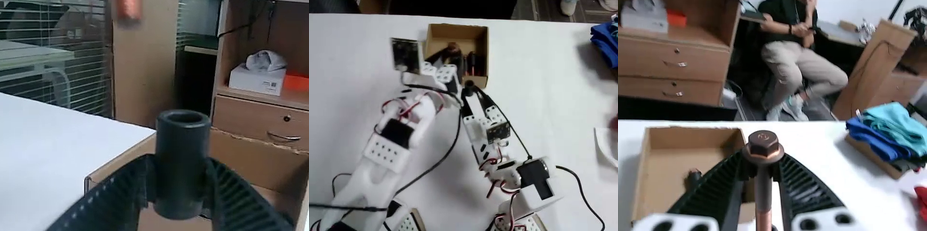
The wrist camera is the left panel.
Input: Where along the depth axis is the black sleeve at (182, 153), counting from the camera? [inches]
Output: 4.6 inches.
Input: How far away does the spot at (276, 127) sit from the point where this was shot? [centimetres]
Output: 111.0 centimetres.
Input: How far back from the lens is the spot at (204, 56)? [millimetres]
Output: 1693 millimetres.
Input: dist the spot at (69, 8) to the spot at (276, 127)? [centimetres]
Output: 77.7 centimetres.
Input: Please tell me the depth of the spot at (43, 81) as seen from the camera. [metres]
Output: 1.076 metres.
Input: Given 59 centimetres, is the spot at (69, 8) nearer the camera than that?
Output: Nope.
